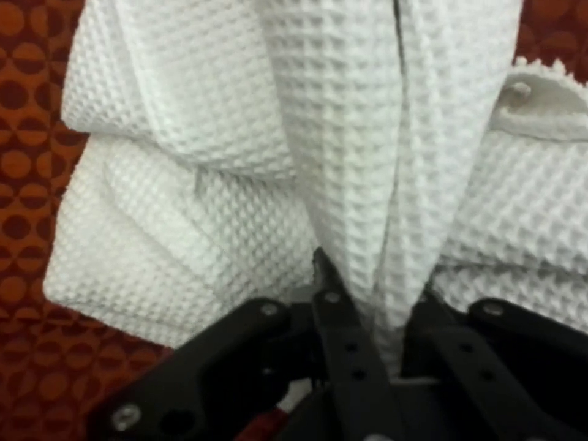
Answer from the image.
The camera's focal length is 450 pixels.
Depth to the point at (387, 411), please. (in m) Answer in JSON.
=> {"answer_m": 0.078}
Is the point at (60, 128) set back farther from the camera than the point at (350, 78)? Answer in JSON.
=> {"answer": true}
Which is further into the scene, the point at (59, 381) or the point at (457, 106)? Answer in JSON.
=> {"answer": "point at (59, 381)"}
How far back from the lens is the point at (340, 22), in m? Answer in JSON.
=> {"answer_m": 0.108}
